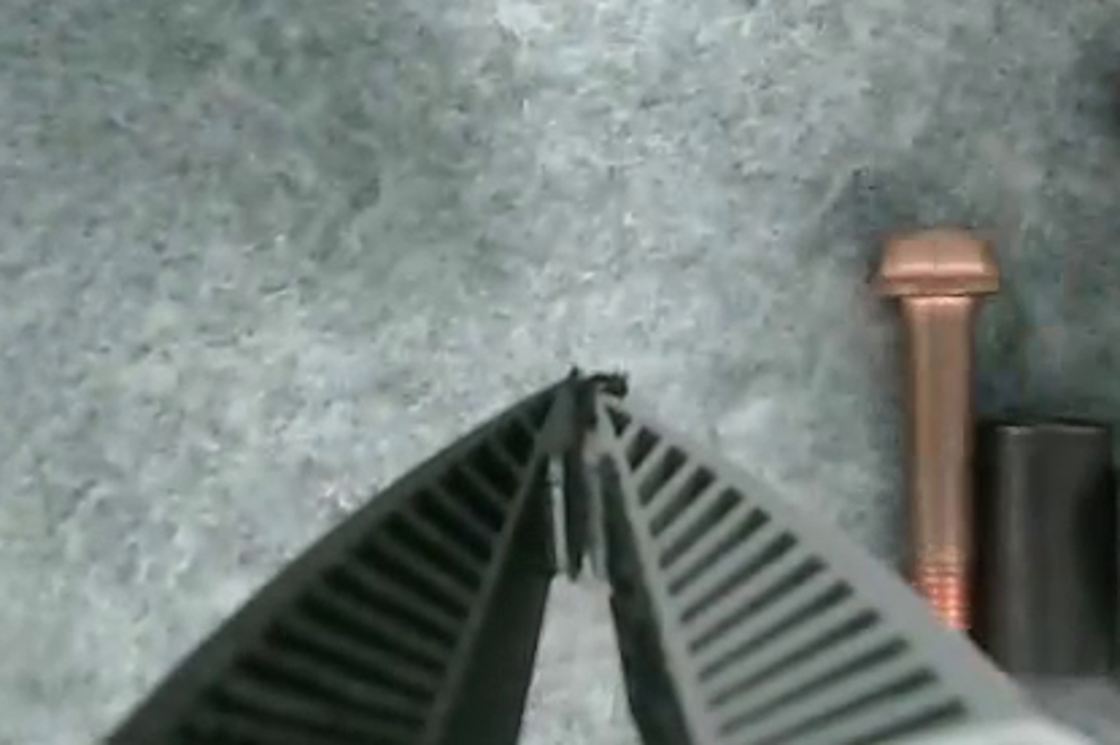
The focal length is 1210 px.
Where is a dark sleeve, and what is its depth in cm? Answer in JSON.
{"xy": [1043, 543], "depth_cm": 16.7}
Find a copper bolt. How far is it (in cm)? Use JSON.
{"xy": [935, 406], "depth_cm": 17.1}
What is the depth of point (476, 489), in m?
0.113
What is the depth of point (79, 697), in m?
0.170
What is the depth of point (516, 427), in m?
0.124
